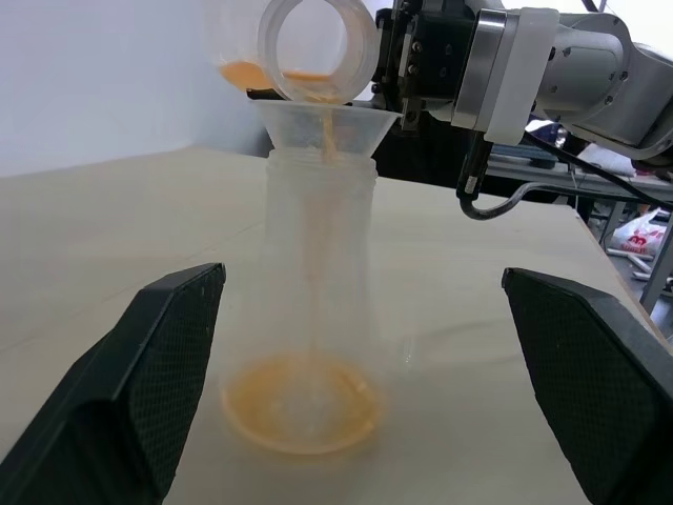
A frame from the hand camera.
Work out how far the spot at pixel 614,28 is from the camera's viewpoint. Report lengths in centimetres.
Somewhere near 21.6 centimetres.
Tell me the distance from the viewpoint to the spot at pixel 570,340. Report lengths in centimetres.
It's about 7.4 centimetres away.
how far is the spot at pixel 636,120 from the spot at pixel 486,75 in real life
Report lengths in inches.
The distance is about 5.0 inches.
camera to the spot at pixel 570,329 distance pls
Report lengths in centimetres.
About 7.4 centimetres.
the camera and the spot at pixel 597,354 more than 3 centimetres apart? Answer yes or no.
Yes.
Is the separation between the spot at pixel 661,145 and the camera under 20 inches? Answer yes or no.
Yes.
